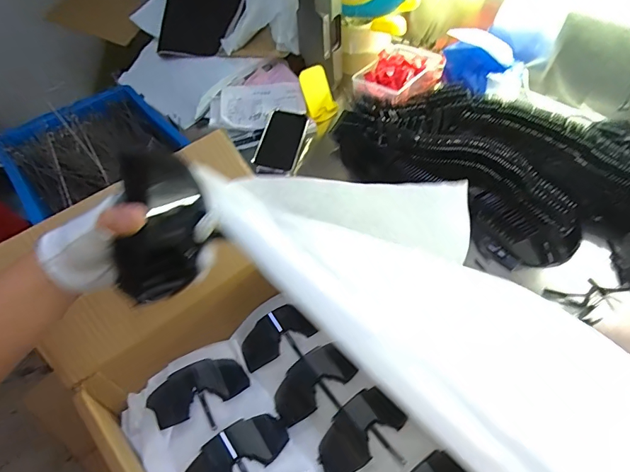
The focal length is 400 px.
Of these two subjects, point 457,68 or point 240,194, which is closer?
point 240,194

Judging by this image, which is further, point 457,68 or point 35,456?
point 35,456

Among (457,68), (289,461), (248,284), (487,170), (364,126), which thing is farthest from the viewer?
(457,68)

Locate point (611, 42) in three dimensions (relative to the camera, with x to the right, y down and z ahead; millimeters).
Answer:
(509, -333, 689)

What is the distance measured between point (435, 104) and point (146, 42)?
0.67 metres

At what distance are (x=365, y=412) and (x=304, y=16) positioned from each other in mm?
733

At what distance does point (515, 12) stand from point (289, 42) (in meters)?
0.62

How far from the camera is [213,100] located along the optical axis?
82.2 centimetres

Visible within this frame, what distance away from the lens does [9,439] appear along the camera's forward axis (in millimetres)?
1254

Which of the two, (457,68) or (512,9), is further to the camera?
(512,9)

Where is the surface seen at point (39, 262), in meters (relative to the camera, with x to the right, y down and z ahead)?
(-0.220, 0.022, 0.326)

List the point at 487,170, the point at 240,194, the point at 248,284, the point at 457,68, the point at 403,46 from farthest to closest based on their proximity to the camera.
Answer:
the point at 403,46
the point at 457,68
the point at 487,170
the point at 248,284
the point at 240,194

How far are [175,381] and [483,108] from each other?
659mm

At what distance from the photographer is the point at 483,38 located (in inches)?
30.63

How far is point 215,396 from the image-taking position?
505 mm

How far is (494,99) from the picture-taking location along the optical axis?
0.71 meters

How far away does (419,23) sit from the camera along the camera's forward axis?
1021 mm

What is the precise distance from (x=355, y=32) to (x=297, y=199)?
2.095 ft

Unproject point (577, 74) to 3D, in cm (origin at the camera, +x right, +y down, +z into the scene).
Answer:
(50.7, -31.2, 77.6)

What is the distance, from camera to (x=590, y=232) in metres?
0.59

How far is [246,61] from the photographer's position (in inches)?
32.86

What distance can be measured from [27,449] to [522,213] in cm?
153.0

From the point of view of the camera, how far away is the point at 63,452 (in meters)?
1.28
